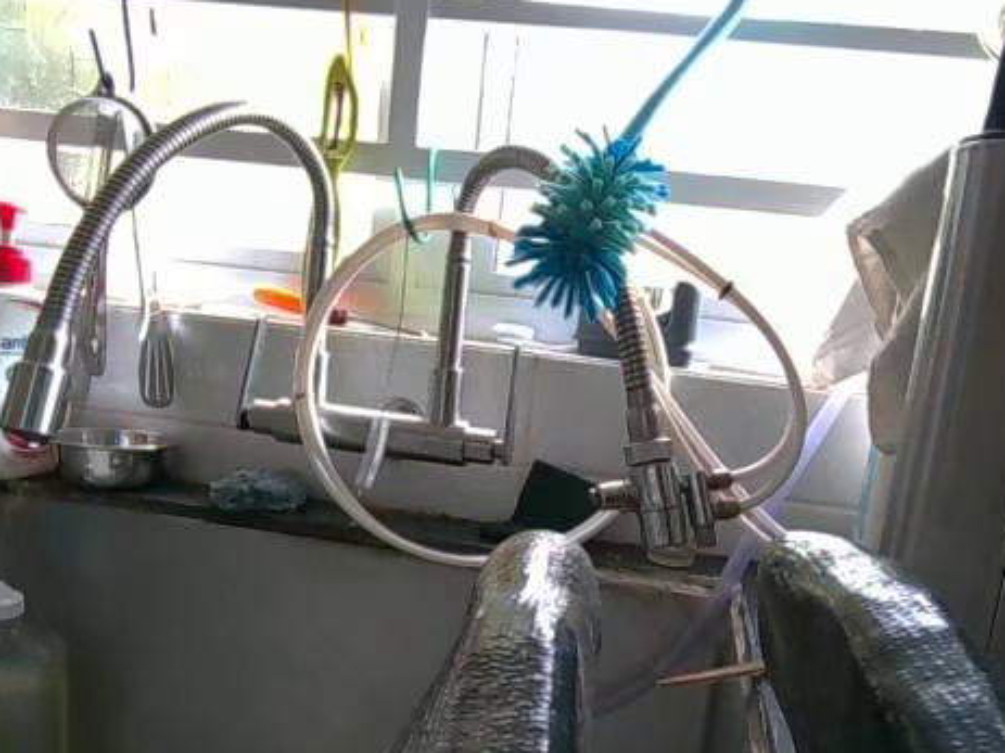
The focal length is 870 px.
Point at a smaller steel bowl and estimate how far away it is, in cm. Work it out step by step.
Location: (98, 458)
Opposite edges: (60, 455), (162, 462)
Size in the image = √((162 − 60)² + (462 − 455)²) = 102 px
Real size ≈ 7.1 cm
Distance = focal length × real size / size in the image = 870 × 7.1 / 102 = 60.6 cm
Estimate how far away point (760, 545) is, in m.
0.539
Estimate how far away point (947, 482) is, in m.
0.338
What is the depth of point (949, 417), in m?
0.336
